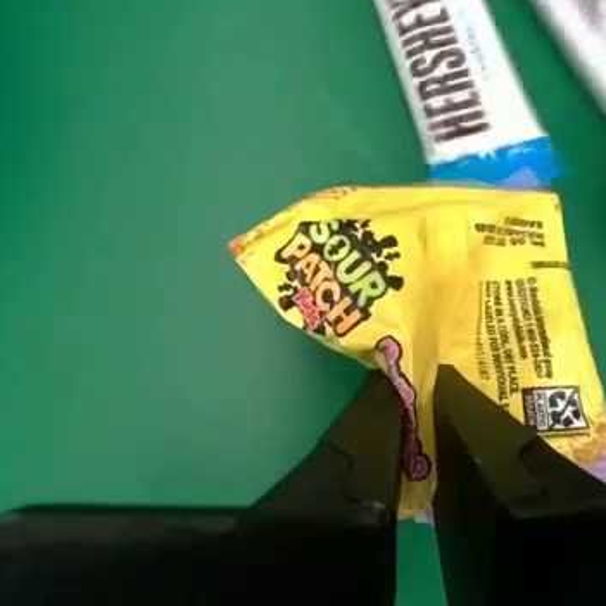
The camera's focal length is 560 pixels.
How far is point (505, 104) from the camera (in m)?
0.139
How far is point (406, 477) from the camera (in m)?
0.092
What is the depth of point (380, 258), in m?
0.103
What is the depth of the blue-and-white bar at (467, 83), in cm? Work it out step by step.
Physical size ≈ 2.8 cm
Edges: (407, 102), (513, 69)
Size in the image = √((513 − 407)² + (102 − 69)²) = 111 px
Distance from the camera = focal length × physical size / size in the image = 560 × 2.8 / 111 = 14.1 cm
